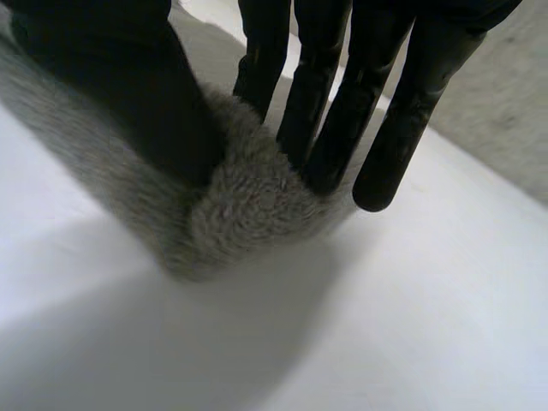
i need the depth for point column 520, row 52
50.6 cm
How far is point column 520, row 48 away from point column 520, row 52?
0.6 cm
Tell me how far into the scene point column 431, row 133 sits, measured from the camera.
56.9 cm
Compute the depth of point column 509, row 66 in camera coordinates.
51.7 cm
what is distance of point column 461, row 150 to the camera
56.0 cm
How far from the camera would you say point column 468, row 132 is?
56.9 cm
Could you estimate how far point column 521, row 89 is from the camera?
51.5 cm
